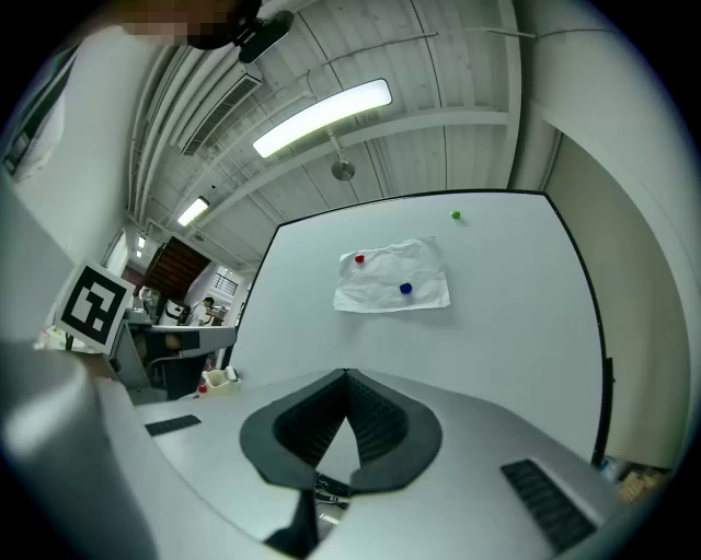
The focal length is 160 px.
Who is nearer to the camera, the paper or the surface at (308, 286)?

The paper

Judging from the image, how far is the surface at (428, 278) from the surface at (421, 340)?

About 16.1cm

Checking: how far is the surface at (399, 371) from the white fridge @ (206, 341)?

I can't spot any white fridge.

